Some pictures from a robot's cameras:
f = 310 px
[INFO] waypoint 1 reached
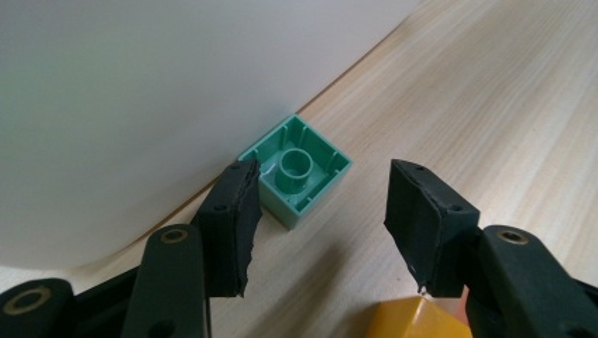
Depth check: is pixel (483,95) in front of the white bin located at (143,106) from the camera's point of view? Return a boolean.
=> false
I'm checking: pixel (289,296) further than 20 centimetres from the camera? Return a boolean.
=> false
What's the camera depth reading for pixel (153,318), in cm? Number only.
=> 4.7
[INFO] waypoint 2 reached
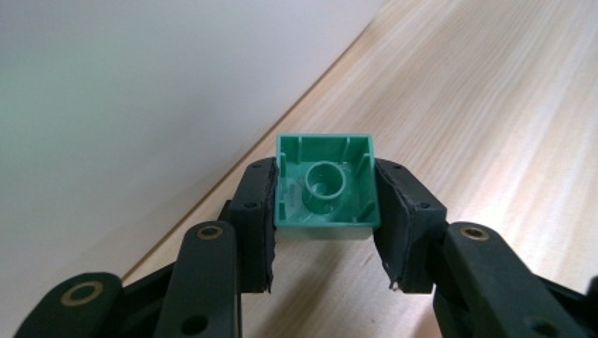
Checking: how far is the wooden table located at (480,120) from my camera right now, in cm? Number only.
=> 16.0
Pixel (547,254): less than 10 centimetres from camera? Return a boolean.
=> false
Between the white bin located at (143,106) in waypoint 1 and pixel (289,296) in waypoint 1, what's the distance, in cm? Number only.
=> 8.4
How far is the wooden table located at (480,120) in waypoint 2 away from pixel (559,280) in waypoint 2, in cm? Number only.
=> 8.1
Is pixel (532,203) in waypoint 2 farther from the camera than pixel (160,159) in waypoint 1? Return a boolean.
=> true
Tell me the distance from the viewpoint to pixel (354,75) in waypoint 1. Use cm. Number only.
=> 16.9
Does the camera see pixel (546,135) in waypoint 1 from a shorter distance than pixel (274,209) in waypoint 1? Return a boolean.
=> false
